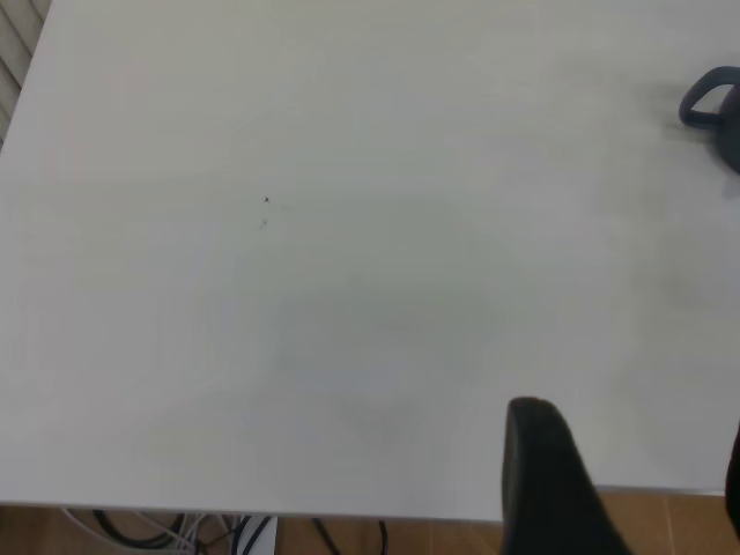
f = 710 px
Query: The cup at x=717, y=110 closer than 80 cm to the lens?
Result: yes
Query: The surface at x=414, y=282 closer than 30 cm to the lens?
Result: no
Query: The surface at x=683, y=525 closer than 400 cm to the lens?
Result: yes
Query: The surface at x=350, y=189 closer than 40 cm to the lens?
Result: no
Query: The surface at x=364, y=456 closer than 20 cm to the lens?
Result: no
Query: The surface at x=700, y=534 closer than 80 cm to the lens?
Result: no
